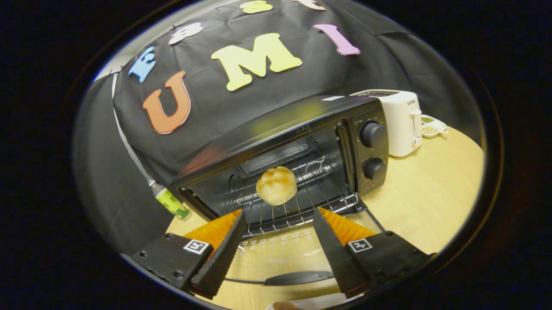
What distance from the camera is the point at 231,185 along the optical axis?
0.322m

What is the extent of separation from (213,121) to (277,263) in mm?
584

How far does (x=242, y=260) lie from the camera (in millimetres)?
201

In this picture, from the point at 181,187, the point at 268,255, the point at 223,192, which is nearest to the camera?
the point at 181,187

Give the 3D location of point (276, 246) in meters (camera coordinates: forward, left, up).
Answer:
(0.216, 0.006, -0.182)

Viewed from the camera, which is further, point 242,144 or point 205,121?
point 205,121

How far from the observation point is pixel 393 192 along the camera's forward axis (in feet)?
0.671

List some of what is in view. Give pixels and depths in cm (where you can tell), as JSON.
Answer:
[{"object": "black toaster oven", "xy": [302, 116]}, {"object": "wooden table", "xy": [431, 193]}, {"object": "green-labelled bottle", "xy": [171, 201], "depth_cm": 34.9}, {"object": "wire rack", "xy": [310, 202]}, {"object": "white pop-up toaster", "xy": [403, 122]}, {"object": "small white dish", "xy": [432, 126]}]

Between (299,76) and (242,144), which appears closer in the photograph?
(242,144)

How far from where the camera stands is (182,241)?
2.41 inches

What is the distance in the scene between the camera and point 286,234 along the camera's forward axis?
0.773 ft

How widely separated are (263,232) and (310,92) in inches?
21.91

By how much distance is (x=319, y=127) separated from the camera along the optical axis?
14.7 centimetres

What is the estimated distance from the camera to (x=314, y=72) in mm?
467

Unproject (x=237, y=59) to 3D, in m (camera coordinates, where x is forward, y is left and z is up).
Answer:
(0.446, 0.185, 0.512)

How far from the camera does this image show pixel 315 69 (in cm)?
46.3

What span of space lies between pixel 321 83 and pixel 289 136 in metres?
0.504

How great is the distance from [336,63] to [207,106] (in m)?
0.608
